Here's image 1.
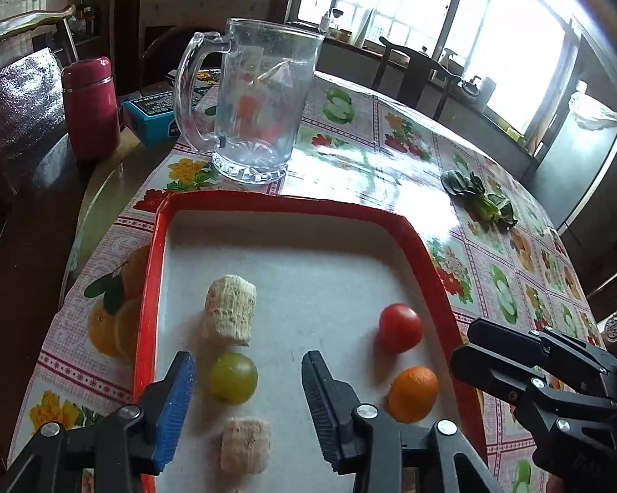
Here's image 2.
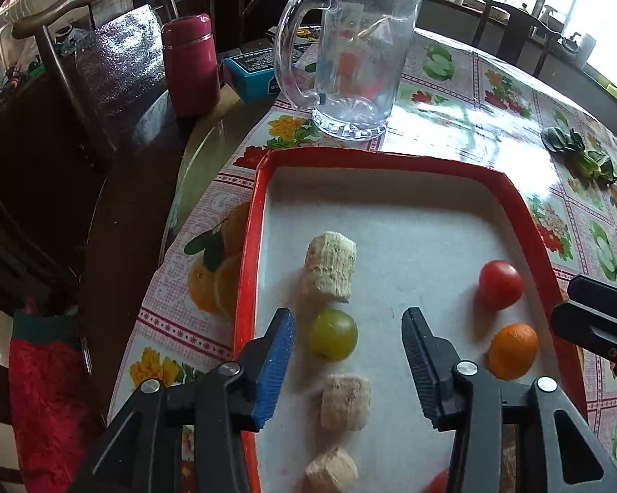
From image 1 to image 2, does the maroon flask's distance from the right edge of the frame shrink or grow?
shrink
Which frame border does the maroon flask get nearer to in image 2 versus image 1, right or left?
right
